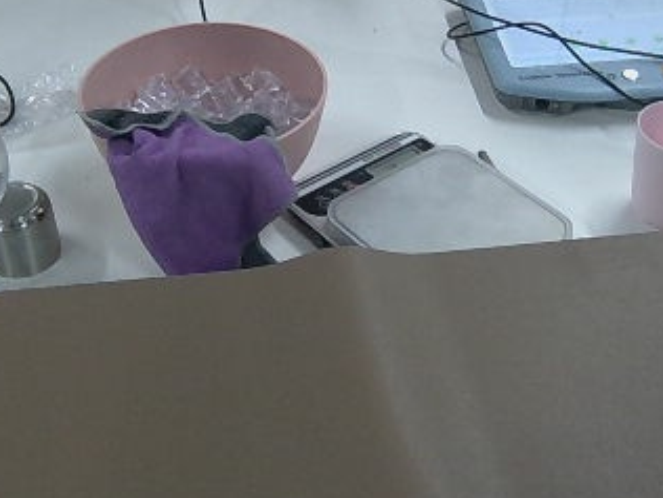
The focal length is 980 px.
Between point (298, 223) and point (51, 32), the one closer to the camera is point (298, 223).
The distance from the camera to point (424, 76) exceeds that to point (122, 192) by 25.8 centimeters.
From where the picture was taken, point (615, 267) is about 60.1 centimeters away.
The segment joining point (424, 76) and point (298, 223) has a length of 26.4 centimeters.
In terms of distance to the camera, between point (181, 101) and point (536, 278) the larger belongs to point (181, 101).
